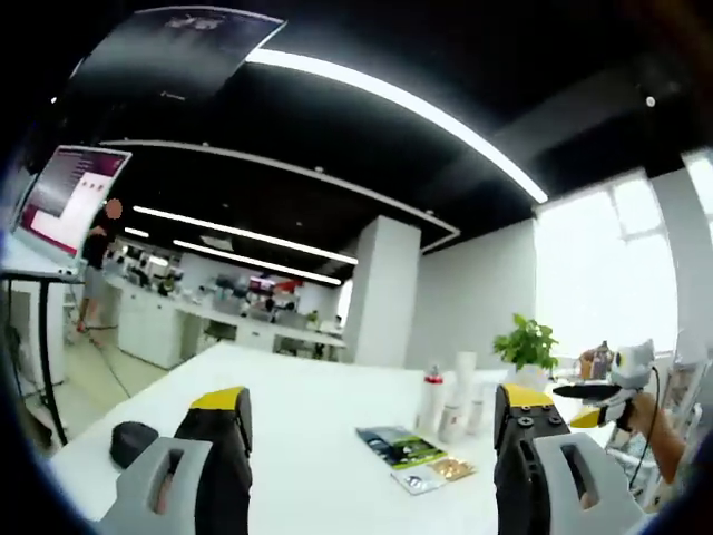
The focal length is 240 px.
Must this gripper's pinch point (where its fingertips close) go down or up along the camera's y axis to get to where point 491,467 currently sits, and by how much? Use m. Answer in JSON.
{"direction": "down", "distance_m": 0.257}

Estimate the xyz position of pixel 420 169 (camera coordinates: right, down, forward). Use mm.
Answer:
(602, -1277, 2452)

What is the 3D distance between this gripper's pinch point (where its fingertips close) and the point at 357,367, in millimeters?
1126

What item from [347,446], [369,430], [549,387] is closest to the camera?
[347,446]

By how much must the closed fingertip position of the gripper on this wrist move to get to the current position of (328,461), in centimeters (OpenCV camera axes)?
(-5.6, 21.6, 14.6)

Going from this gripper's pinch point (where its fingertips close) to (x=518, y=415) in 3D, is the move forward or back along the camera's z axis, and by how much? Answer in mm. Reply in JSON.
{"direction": "back", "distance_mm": 55}

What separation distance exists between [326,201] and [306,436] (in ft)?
10.873

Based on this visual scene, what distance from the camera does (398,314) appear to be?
3131 millimetres

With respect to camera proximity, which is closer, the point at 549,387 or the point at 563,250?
the point at 549,387

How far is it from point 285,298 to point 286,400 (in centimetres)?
479.1

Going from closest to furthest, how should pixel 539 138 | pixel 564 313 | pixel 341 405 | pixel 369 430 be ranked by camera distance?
pixel 369 430, pixel 341 405, pixel 539 138, pixel 564 313

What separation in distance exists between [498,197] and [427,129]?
52.58 inches

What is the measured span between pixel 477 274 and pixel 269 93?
3.379 m

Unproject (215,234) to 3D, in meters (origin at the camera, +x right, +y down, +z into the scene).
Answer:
(-3.528, -1.083, 4.572)

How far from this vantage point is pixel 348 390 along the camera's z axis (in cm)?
70.3

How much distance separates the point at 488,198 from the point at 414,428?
9.775ft

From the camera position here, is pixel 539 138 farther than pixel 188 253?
No

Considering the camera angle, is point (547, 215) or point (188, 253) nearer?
point (547, 215)

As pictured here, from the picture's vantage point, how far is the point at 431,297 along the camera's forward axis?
3.893 meters

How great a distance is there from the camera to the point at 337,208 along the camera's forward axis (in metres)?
3.443

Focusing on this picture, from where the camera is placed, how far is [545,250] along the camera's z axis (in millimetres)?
2134

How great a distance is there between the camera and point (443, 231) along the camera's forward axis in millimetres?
3545

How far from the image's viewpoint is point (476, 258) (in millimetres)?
3169

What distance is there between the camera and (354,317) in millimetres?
3179

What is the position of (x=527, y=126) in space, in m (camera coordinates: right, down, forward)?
(1.445, -1.404, 1.423)

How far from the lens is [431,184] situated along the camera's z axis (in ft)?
8.660

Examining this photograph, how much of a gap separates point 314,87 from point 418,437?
245.4 cm
